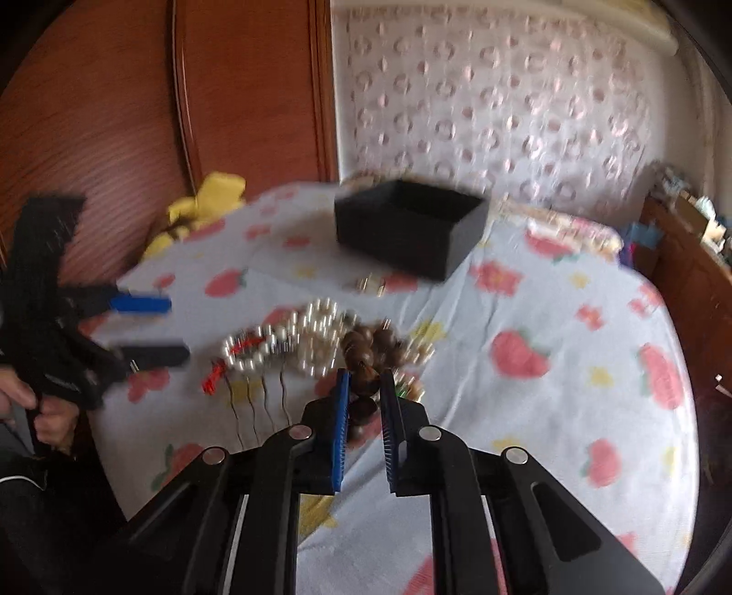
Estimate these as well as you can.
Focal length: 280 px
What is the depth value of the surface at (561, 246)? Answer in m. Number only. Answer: 0.312
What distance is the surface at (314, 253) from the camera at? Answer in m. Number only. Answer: 0.300
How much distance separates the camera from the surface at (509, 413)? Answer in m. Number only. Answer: 0.151
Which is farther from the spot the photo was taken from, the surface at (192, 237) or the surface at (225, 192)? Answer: surface at (225, 192)
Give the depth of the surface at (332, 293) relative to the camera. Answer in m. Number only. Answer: 0.246
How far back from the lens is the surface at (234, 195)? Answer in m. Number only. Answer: 0.667
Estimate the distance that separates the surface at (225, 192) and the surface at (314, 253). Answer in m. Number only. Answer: 0.526
